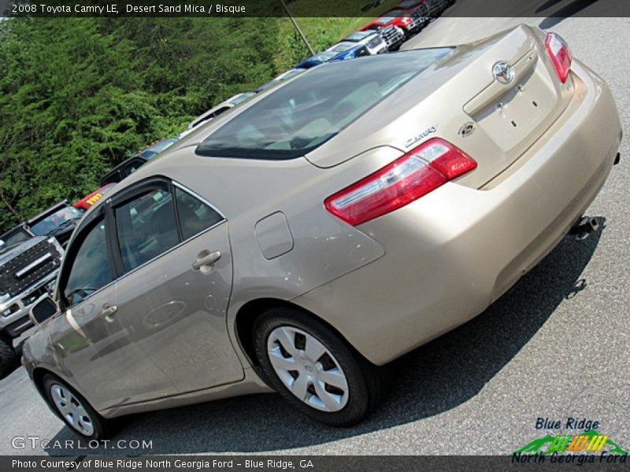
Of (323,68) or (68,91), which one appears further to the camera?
(68,91)

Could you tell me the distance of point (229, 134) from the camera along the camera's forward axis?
4.04 m

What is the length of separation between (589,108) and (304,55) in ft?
131

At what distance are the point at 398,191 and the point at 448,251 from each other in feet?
1.10

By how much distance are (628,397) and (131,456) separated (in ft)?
10.7

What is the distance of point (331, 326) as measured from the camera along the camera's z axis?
10.9ft

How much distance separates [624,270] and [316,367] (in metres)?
1.88

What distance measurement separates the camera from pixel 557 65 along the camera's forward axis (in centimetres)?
386

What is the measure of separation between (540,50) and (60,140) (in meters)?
32.3

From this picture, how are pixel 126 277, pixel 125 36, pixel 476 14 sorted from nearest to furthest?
1. pixel 126 277
2. pixel 476 14
3. pixel 125 36

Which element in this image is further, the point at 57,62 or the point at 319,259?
the point at 57,62

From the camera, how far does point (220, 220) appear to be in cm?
363

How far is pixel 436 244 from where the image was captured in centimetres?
302

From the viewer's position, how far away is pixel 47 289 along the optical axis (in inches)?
452

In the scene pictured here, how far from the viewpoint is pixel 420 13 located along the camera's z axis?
32.3 meters

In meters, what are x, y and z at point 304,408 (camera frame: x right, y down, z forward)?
(-0.06, 0.92, 3.76)

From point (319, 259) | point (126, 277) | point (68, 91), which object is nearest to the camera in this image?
point (319, 259)

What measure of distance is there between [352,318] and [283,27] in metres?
52.7

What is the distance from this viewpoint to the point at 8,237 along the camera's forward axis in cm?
1406

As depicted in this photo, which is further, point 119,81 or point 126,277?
point 119,81

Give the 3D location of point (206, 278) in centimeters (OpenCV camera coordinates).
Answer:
(-56, 22, 366)

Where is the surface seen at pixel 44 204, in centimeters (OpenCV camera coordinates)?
(-1176, -139, 3069)

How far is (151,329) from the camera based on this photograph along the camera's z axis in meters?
4.08
